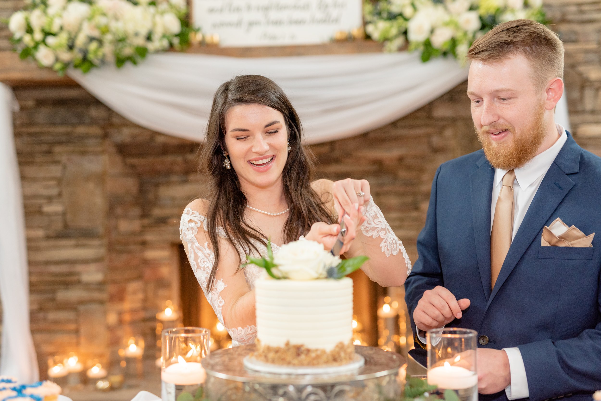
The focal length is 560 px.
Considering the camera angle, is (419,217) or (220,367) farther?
(419,217)

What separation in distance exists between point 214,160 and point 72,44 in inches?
83.5

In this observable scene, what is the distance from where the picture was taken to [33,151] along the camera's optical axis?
4.37 meters

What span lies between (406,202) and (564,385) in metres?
3.00

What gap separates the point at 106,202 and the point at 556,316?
352 cm

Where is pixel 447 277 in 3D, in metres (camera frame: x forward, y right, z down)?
(2.01, 0.53, 0.28)

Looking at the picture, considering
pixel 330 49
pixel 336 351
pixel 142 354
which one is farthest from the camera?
pixel 142 354

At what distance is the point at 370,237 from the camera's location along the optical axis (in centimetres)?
205

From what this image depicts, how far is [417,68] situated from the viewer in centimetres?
380

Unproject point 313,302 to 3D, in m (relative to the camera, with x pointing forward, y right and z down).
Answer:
(1.22, 0.03, 0.22)

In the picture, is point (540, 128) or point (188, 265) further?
point (188, 265)

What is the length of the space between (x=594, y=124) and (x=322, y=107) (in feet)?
6.09

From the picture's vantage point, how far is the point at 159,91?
3945mm

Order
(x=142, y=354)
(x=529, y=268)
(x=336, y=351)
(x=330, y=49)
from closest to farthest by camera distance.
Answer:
(x=336, y=351) → (x=529, y=268) → (x=330, y=49) → (x=142, y=354)

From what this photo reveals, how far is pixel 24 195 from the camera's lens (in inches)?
171

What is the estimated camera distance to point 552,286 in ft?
5.81

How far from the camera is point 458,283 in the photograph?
1969 mm

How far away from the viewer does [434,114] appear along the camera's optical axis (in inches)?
166

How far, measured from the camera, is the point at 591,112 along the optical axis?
3.83 m

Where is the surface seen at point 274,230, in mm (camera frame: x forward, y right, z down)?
(2279, -104, 122)

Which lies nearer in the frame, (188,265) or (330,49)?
(330,49)

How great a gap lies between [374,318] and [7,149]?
316cm

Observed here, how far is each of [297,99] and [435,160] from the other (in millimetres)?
1254
